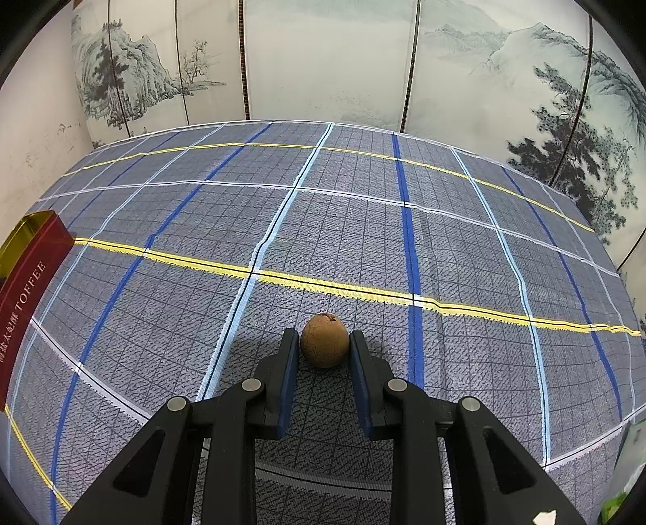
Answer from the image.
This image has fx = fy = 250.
Operator: 3.4 cm wide hole, the small brown fruit at pixel (324, 340) pass or not
Write 1 for yes and 0 for no.
Robot: 1
Operator: Let me know the depth of the checked tablecloth at pixel (363, 226). Use a full sentence.
Robot: The range from the camera to the checked tablecloth at pixel (363, 226) is 19.0 cm.
Operator: Which is further off, the small brown fruit at pixel (324, 340) or the painted folding screen at pixel (323, 60)? Use a full sentence.
Robot: For the small brown fruit at pixel (324, 340) versus the painted folding screen at pixel (323, 60), the deeper object is the painted folding screen.
